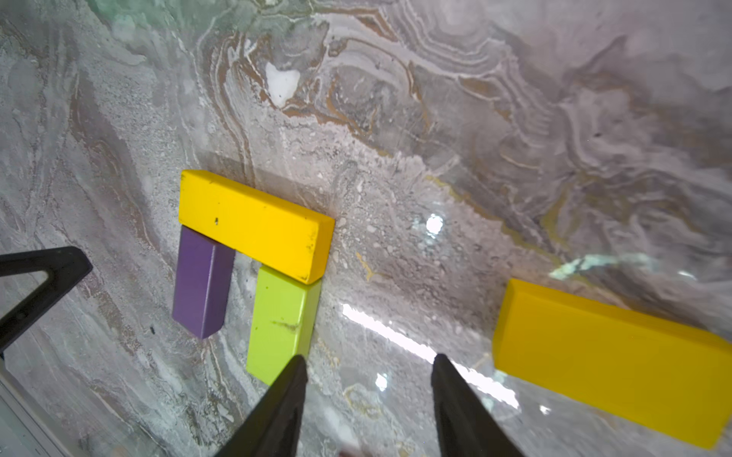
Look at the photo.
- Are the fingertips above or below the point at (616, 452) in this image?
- Above.
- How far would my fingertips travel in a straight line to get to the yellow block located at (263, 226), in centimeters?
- 7.7 cm.
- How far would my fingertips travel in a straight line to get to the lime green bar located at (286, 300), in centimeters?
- 5.3 cm.
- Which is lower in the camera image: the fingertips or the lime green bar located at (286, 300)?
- The fingertips.
